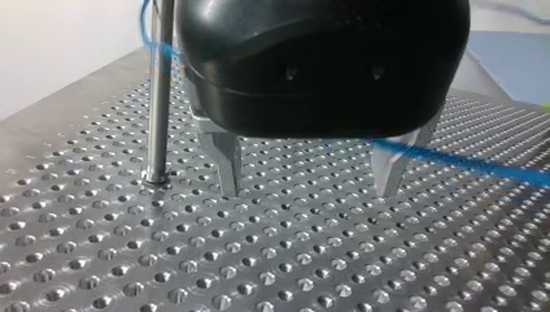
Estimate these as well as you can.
Who's closer to the camera, the point at (152,111) or the point at (201,170)?
point at (152,111)
Judging by depth only, is the point at (292,228) nearer to the viewer than the point at (440,126)?
Yes
Estimate depth: the upright post at (158,98). (in centimetres) Just the number.
23.8
